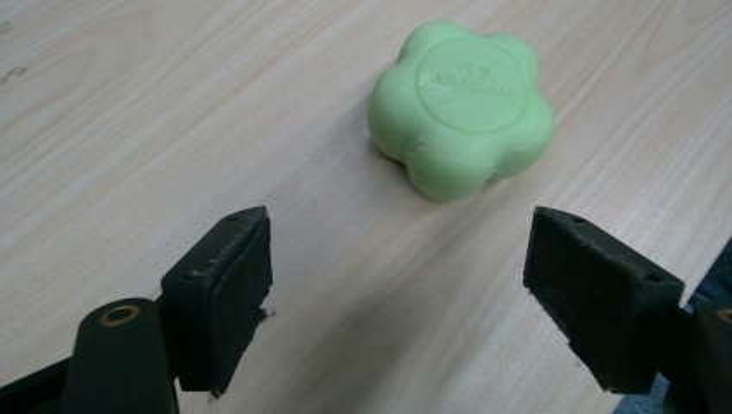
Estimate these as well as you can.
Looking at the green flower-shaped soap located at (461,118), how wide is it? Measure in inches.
2.4 in

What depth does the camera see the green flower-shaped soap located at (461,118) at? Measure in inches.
4.8 in

